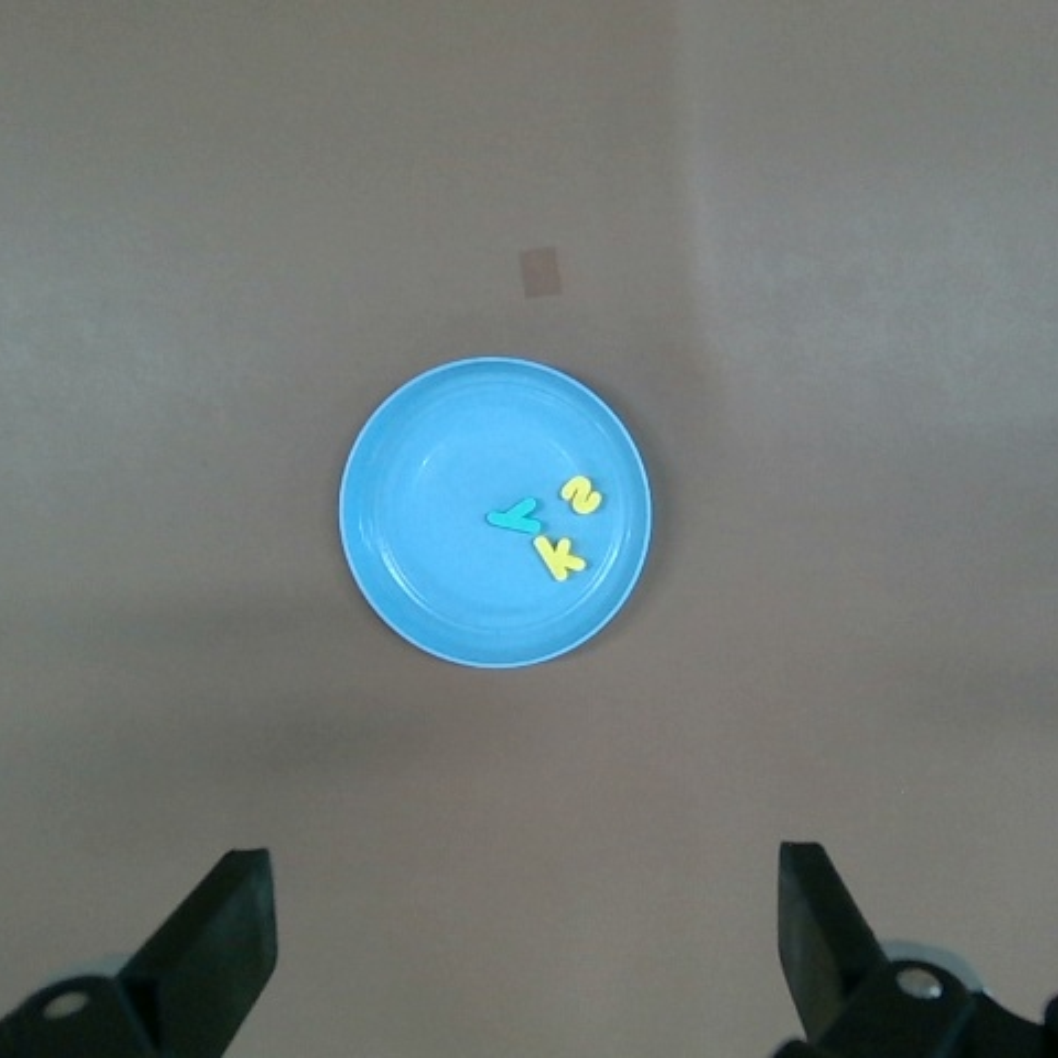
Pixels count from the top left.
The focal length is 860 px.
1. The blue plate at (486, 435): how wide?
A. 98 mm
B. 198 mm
B
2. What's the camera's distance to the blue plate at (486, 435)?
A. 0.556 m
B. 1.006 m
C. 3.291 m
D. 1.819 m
A
